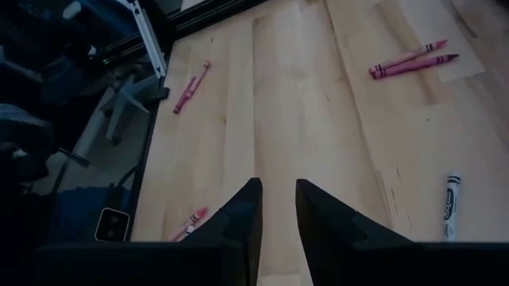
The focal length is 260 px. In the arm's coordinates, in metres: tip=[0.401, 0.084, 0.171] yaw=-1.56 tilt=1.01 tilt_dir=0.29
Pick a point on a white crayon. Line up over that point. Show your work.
White crayon: pixel (455, 179)
Going straight down, the gripper lands at: (344, 260)
Gap right in the picture: about 0.111 m
Gap up in the picture: about 0.060 m
Picture right, in the arm's axes = (cos(yaw), sin(yaw)) = (cos(-1.56), sin(-1.56)) = (0.011, -1.000)
Picture up, in the arm's axes = (-sin(yaw), cos(yaw)) = (1.000, 0.011)
Move = gap right * picture right + gap up * picture up = 0.111 * (0.011, -1.000) + 0.060 * (1.000, 0.011) = (0.061, -0.110) m
New position = tip + move = (0.401, 0.084) + (0.061, -0.110) = (0.462, -0.026) m
Length of the move = sqrt(0.061^2 + (-0.110)^2) = 0.126 m
Lined up already (within 0.02 m)? 0.126 >= 0.02, so no
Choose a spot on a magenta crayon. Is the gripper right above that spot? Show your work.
Magenta crayon: pixel (412, 66)
Going straight down, the gripper lands at: (344, 260)
Gap right in the picture: about 0.120 m
Gap up in the picture: about 0.207 m
Picture right, in the arm's axes = (cos(yaw), sin(yaw)) = (cos(-1.56), sin(-1.56)) = (0.011, -1.000)
Picture up, in the arm's axes = (-sin(yaw), cos(yaw)) = (1.000, 0.011)
Move = gap right * picture right + gap up * picture up = 0.120 * (0.011, -1.000) + 0.207 * (1.000, 0.011) = (0.208, -0.118) m
New position = tip + move = (0.401, 0.084) + (0.208, -0.118) = (0.609, -0.034) m
Length of the move = sqrt(0.208^2 + (-0.118)^2) = 0.239 m
Lined up (within 0.02 m)? 0.239 >= 0.02, so no
